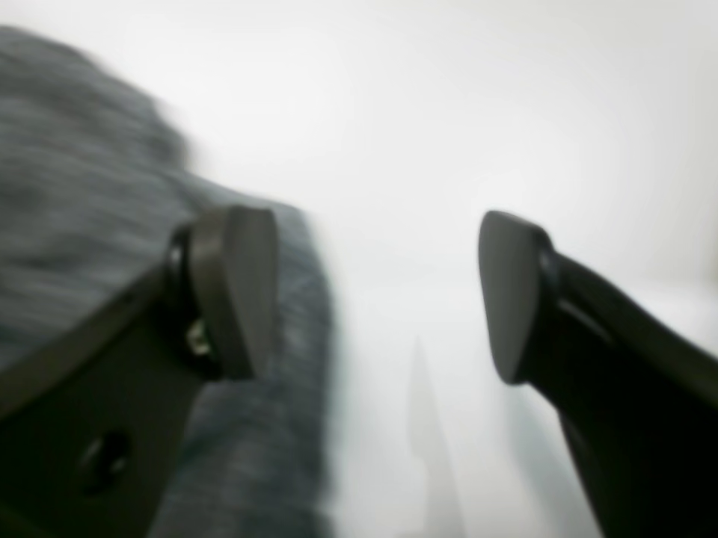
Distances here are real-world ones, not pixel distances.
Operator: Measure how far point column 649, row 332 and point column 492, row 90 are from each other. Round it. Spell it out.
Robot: fifteen centimetres
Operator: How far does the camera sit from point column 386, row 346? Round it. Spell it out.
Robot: seventeen centimetres
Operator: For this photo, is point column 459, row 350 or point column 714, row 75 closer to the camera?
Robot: point column 459, row 350
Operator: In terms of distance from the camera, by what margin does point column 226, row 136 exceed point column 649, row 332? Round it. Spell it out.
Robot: eleven centimetres
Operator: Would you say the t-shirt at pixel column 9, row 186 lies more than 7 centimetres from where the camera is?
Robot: yes
